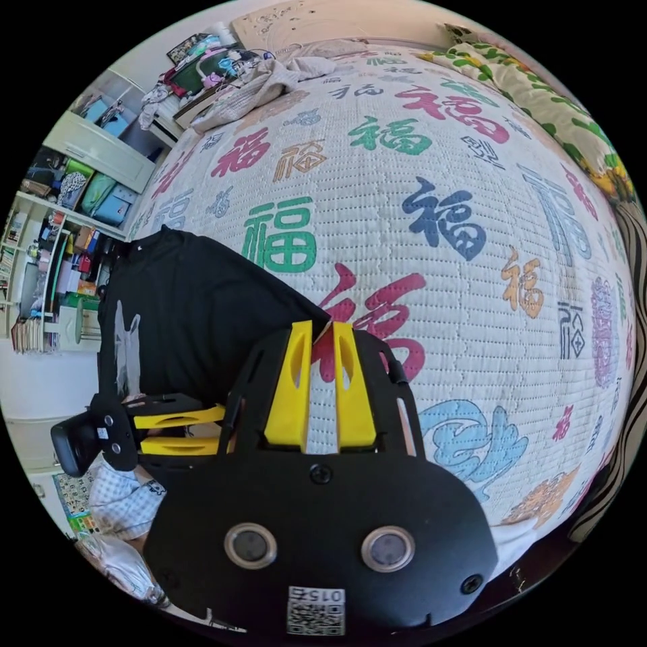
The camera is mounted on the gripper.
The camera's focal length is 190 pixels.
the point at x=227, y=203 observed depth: 0.276 m
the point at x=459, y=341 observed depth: 0.177 m
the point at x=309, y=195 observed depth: 0.223 m
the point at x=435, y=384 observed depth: 0.182 m
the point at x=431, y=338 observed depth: 0.185 m
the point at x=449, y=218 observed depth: 0.175 m
